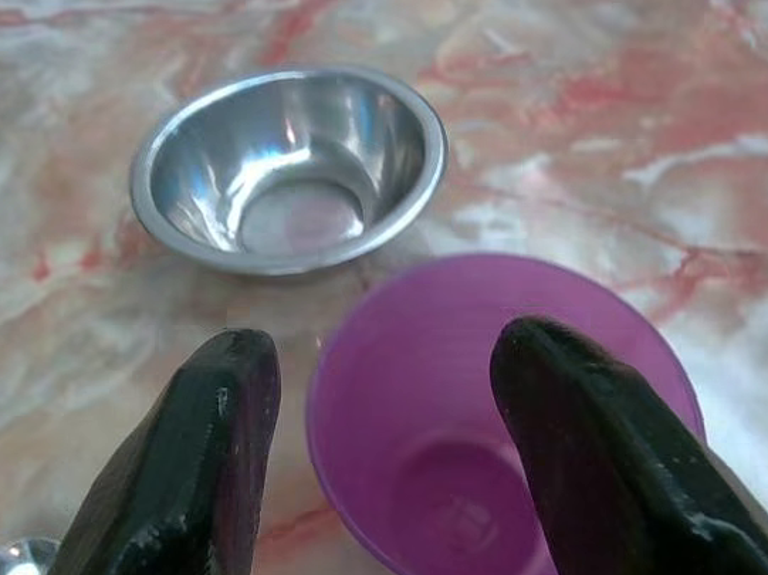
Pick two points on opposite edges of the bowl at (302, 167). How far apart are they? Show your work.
Physical size ≈ 12.4 cm
Edge pixels: (136, 209), (443, 132)
Size in pixels = √((443 - 136)² + (209 - 132)²) = 317 px
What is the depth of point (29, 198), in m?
0.297
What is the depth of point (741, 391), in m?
0.197
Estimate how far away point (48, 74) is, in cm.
37.2
